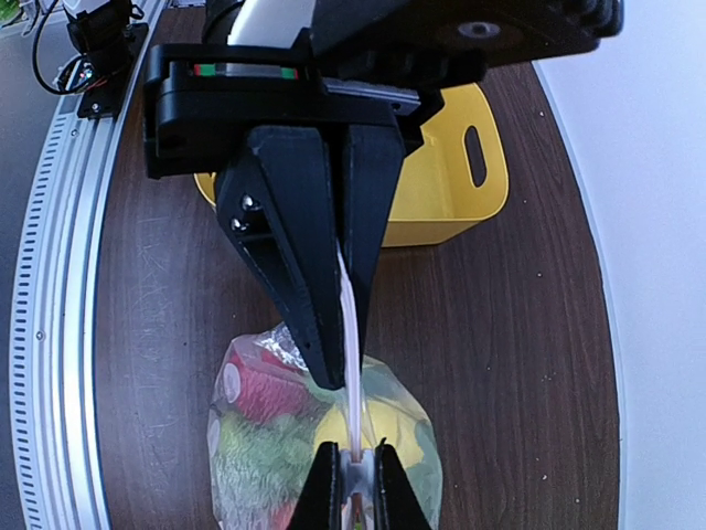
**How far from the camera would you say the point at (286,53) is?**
3.8 inches

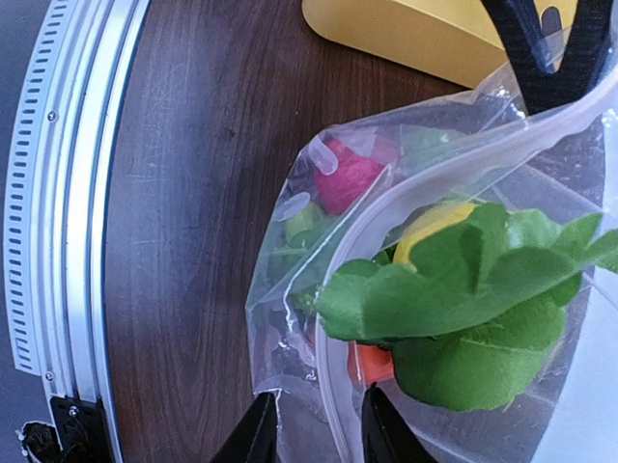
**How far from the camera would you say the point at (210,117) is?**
10.9 inches

